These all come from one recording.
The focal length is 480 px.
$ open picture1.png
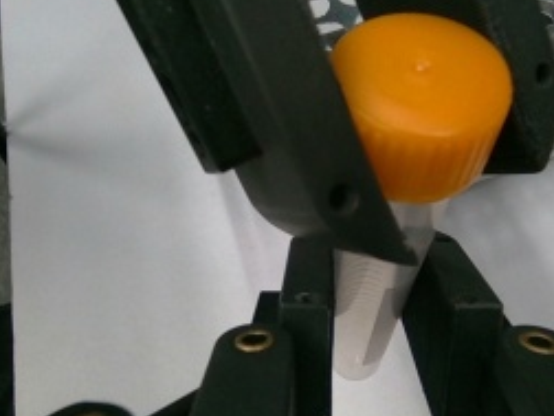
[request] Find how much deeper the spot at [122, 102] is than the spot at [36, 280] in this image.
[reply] From the camera, the spot at [122, 102] is more distant than the spot at [36, 280] by 5.8 cm.
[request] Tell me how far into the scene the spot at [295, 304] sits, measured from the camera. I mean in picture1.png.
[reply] The depth at the spot at [295, 304] is 7.1 cm.
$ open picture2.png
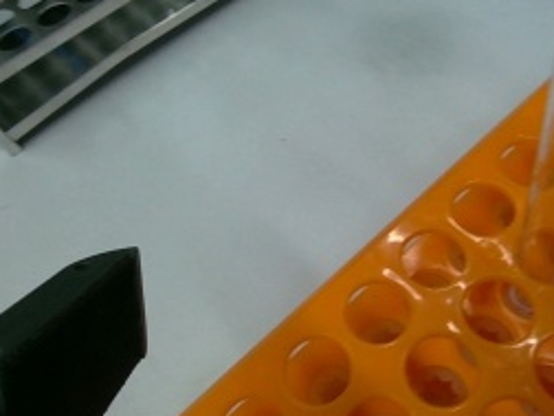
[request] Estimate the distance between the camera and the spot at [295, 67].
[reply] The camera is separated from the spot at [295, 67] by 26.3 cm.
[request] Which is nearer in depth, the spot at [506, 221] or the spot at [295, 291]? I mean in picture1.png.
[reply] Looking at the spot at [506, 221] and the spot at [295, 291], the camera sits closer to the spot at [295, 291].
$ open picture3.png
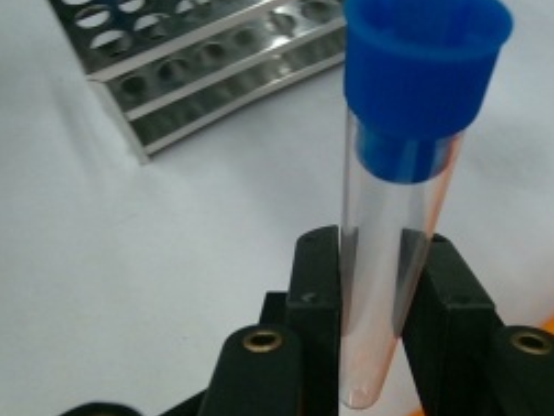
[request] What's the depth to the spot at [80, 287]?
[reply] The distance between the lens and the spot at [80, 287] is 26.4 cm.
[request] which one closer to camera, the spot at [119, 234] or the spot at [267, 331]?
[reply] Comparing the spot at [119, 234] with the spot at [267, 331], the nearer to the camera is the spot at [267, 331].
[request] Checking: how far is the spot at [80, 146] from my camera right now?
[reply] The z-distance from the camera to the spot at [80, 146] is 31.5 cm.
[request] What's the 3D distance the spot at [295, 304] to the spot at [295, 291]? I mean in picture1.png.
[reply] Going straight from the spot at [295, 304] to the spot at [295, 291] covers 0.4 cm.
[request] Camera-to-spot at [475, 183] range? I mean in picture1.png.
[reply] Seen from the camera, the spot at [475, 183] lies at a depth of 25.2 cm.
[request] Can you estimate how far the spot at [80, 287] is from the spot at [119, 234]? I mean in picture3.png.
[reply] The Euclidean distance from the spot at [119, 234] to the spot at [80, 287] measures 3.5 cm.
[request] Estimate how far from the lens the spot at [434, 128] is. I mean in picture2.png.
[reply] The distance between the lens and the spot at [434, 128] is 21.8 cm.
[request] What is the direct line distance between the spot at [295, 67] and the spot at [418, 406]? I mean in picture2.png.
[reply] The 3D distance between the spot at [295, 67] and the spot at [418, 406] comes to 19.7 cm.
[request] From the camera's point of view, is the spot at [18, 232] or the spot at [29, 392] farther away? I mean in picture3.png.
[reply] Measured from the camera, the farther of the spot at [29, 392] and the spot at [18, 232] is the spot at [18, 232].
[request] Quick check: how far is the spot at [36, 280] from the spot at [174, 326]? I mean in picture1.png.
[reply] The distance of the spot at [36, 280] from the spot at [174, 326] is about 8.4 cm.
